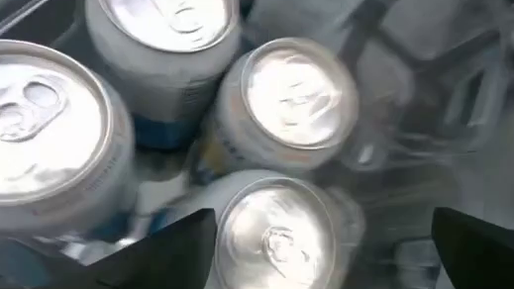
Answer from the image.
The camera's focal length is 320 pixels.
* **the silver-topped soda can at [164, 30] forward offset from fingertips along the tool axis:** 0.034 m
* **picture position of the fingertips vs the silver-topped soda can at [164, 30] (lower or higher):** lower
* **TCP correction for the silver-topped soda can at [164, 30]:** left by 0.060 m, then up by 0.063 m
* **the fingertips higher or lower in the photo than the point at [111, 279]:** higher
